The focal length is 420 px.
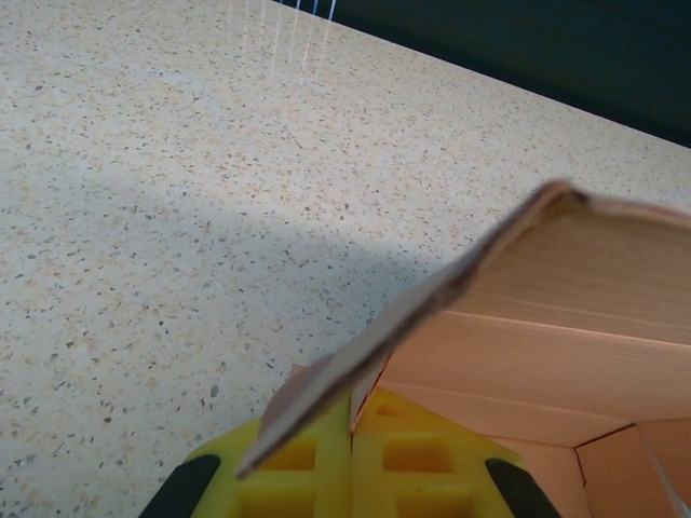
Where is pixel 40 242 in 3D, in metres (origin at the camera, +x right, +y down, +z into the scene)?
(-0.149, -0.008, 0.203)

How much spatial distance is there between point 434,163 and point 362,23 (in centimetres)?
23.5

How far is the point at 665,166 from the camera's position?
0.438m

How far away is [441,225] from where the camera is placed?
0.287 metres

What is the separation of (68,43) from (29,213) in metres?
0.168

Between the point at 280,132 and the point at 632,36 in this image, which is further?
the point at 632,36

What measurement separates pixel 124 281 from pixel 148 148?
9.9cm

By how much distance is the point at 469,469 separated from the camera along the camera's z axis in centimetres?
5.9

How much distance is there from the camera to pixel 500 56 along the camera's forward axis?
18.38 inches

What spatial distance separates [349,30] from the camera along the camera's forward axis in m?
0.438

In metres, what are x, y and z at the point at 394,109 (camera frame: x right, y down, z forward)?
(0.043, -0.129, 0.364)

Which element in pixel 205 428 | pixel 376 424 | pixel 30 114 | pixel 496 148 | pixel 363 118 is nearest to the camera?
pixel 376 424

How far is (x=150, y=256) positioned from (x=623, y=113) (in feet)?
1.762

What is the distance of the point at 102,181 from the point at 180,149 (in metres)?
0.052

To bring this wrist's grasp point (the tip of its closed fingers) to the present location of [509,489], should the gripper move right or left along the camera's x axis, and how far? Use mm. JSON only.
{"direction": "right", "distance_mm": 20}

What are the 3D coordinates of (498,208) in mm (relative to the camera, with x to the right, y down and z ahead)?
(115, -37, 315)

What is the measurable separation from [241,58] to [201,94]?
0.067 meters

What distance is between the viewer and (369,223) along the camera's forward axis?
27.0cm

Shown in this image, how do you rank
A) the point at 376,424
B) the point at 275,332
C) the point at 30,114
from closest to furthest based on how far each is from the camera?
the point at 376,424 → the point at 275,332 → the point at 30,114

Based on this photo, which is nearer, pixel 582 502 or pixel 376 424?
pixel 376 424

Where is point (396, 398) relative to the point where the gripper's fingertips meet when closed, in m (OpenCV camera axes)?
(0.009, -0.006, -0.009)

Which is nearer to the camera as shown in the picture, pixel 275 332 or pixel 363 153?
pixel 275 332

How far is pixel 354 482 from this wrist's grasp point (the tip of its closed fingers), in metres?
0.036

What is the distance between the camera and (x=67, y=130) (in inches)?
9.94

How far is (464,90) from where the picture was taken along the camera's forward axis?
0.423 meters

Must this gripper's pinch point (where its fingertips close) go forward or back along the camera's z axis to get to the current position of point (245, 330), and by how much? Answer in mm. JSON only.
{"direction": "forward", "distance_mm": 110}

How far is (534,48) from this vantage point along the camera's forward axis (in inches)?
17.89
